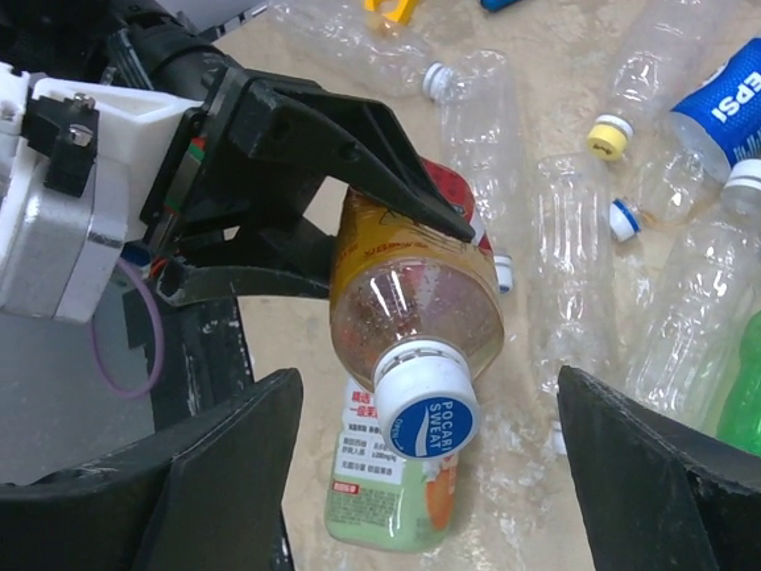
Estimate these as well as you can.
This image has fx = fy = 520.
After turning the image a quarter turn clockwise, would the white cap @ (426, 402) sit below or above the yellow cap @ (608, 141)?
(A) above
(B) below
A
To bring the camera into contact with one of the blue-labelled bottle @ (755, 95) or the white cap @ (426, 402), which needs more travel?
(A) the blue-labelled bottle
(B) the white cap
A
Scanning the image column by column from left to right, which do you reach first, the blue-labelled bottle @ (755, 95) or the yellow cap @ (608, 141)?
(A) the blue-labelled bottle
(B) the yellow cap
B
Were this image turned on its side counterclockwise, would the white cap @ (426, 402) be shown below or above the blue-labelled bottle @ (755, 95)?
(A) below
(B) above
A
